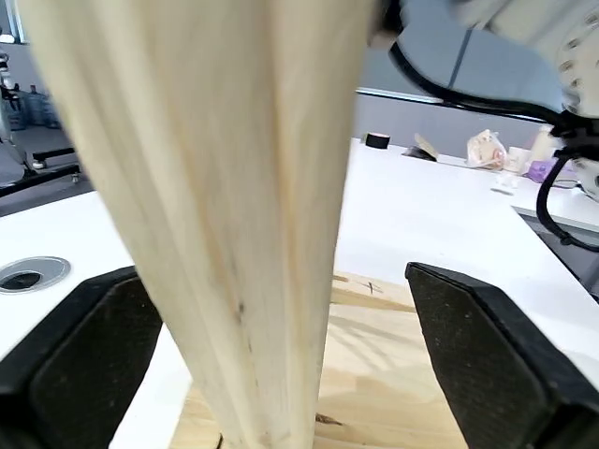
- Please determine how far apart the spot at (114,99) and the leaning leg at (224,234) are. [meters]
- 0.052 m
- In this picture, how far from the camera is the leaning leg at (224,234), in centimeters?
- 5.0 cm
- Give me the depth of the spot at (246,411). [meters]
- 0.076 m
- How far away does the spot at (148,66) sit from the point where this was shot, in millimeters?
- 67 mm
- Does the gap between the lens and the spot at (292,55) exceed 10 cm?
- no
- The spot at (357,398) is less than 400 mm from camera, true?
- yes
